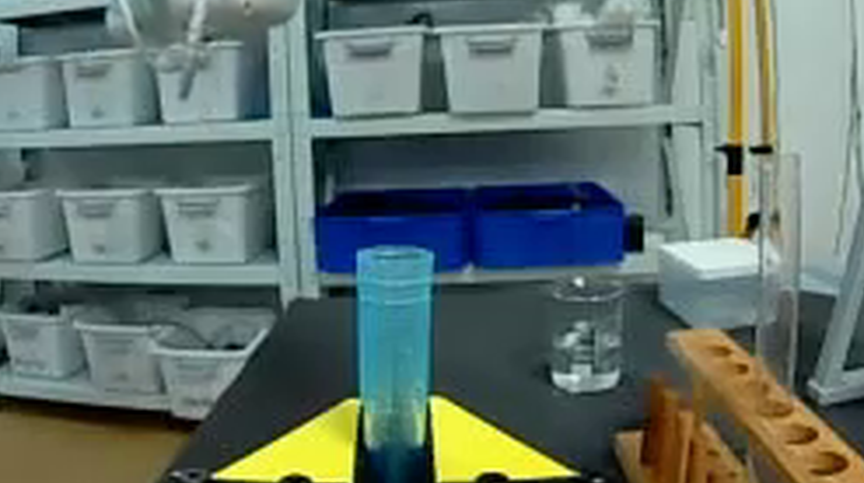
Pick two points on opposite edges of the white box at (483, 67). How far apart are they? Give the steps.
Real size ≈ 25.0 cm
Endpoints: (447, 69), (541, 66)
Apparent size = √((541 - 447)² + (69 - 66)²) = 94 px
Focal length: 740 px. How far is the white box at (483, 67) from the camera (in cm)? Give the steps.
Distance = focal length · real size / apparent size = 740 · 25.0 / 94 = 196.8 cm
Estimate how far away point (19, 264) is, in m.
2.14
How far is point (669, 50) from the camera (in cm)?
233.3
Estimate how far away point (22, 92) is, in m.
2.15
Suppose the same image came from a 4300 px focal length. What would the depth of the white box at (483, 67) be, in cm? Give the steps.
Distance = focal length · real size / apparent size = 4300 · 25.0 / 94 = 1143.6 cm
